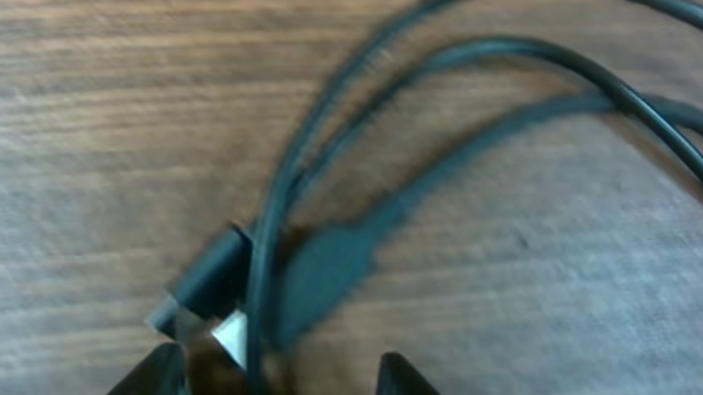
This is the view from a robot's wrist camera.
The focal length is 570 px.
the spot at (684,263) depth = 0.126 meters.
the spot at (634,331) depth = 0.121 meters.
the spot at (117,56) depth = 0.106 meters.
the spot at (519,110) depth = 0.124 meters.
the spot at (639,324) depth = 0.121 meters.
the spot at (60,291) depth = 0.096 meters.
